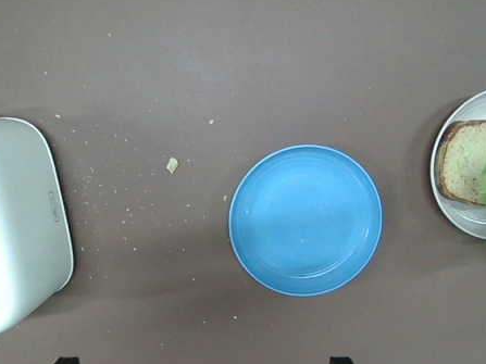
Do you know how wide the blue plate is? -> My estimate is 7.8 inches.
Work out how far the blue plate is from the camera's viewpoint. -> About 22.1 inches.
